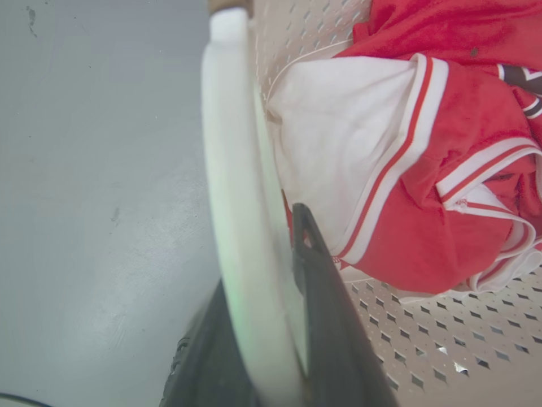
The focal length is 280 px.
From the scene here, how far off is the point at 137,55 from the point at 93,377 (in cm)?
43.3

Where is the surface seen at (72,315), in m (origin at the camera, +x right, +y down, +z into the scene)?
(-0.263, 0.148, 0.382)

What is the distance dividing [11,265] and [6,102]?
0.704 ft

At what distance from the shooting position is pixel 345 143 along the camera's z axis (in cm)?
17.5

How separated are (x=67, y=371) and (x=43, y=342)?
0.050 meters

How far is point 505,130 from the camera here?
0.172 metres

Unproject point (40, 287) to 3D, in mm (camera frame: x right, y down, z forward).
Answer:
(-303, 111, 378)

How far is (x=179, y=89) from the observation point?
1.246ft

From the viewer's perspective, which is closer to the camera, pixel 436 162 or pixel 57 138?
pixel 436 162

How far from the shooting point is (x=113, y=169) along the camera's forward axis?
0.379m

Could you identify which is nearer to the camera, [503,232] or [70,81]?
[503,232]

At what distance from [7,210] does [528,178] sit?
0.571 meters

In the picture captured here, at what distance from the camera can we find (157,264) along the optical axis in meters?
0.380

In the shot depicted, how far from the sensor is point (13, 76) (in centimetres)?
36.0

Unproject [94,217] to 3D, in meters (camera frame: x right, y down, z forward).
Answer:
(-0.232, 0.018, 0.380)

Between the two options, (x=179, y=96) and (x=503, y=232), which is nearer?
(x=503, y=232)

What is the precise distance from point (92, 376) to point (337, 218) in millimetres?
408

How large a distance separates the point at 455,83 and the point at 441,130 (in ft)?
0.112

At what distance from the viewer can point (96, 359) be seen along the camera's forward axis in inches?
14.97

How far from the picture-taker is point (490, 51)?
17.3 centimetres

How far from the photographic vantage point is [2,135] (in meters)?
0.368
